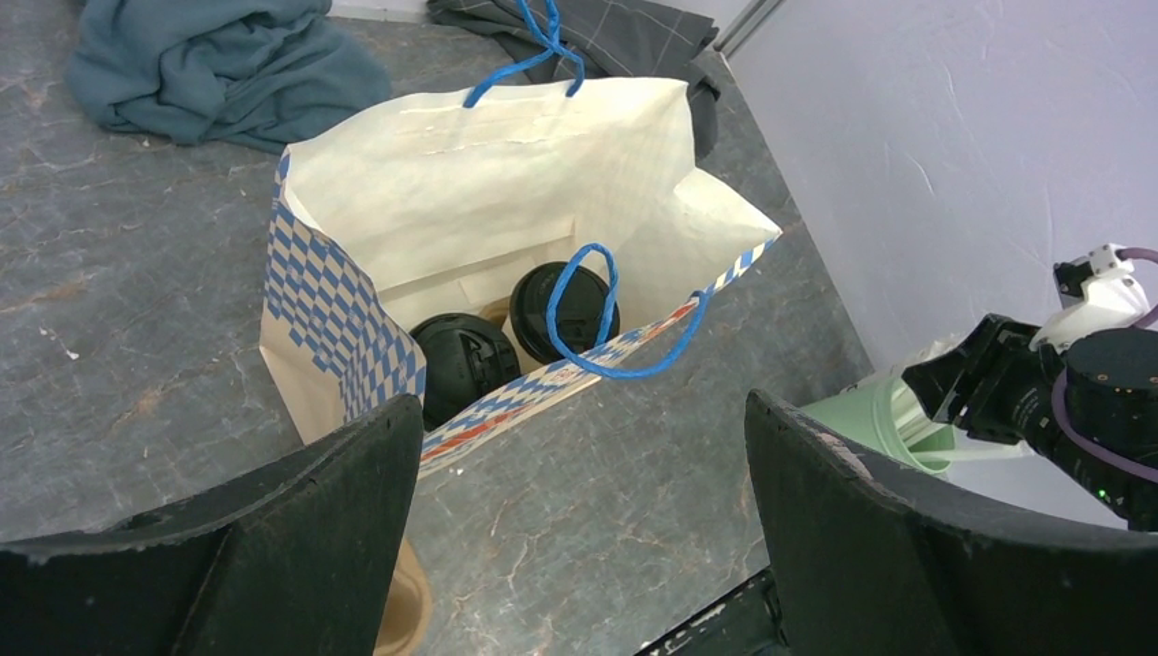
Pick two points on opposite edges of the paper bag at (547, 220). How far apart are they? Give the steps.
Physical size ≈ 29.1 cm
Edge pixels: (266, 292), (714, 178)
Apparent size = √((714 − 266)² + (292 − 178)²) = 462 px
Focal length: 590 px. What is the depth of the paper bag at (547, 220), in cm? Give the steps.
Depth = focal length × physical size ÷ apparent size = 590 × 29.1 ÷ 462 = 37.2 cm
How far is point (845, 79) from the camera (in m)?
0.847
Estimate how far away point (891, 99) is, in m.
0.804
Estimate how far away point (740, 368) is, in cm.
72.5
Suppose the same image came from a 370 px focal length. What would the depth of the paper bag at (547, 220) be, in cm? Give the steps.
Depth = focal length × physical size ÷ apparent size = 370 × 29.1 ÷ 462 = 23.3 cm
